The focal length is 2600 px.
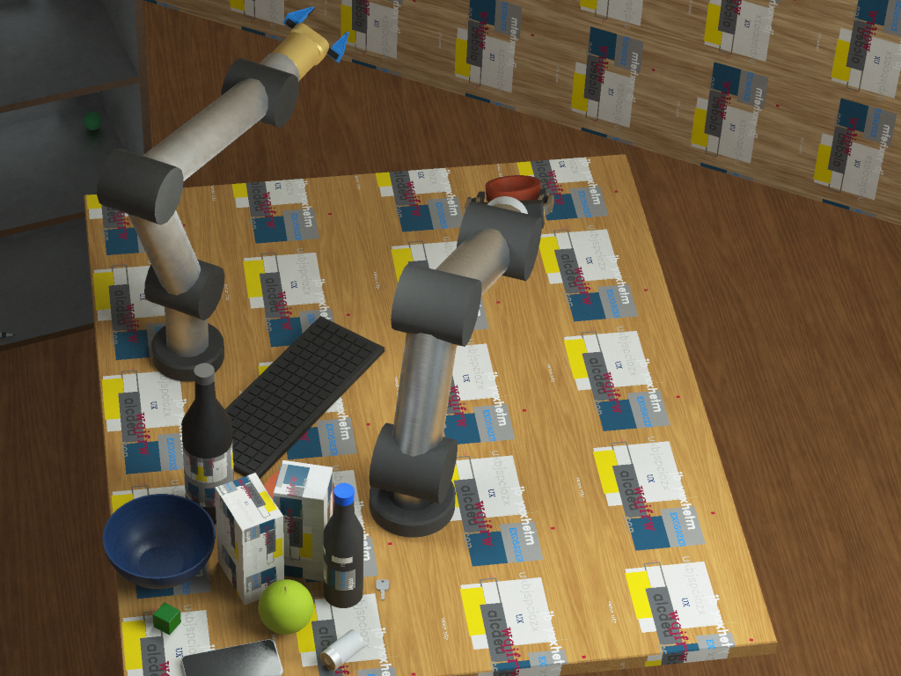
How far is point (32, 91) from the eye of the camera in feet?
16.734

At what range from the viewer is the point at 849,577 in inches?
202.17

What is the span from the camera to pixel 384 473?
3957 millimetres

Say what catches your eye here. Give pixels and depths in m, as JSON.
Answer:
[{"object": "cube", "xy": [166, 618], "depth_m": 3.852}, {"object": "box", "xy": [303, 516], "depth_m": 3.852}]

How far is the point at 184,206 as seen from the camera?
4.549 m

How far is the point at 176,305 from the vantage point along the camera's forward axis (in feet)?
13.583

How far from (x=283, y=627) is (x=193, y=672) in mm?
148

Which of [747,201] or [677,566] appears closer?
[677,566]

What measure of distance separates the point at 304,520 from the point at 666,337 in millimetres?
809

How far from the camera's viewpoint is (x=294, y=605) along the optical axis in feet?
12.557

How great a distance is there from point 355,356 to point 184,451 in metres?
0.443

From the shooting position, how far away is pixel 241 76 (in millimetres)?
4219

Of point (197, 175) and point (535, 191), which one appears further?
point (197, 175)

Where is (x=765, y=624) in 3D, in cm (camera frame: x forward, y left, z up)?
(392.0, -47.6, -43.2)

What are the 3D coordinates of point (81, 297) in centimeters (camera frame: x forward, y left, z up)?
(560.5, 79.7, 8.6)

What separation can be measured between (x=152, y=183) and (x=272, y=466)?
21.21 inches

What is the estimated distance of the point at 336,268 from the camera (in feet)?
14.593

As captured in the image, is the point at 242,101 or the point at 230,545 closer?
the point at 230,545
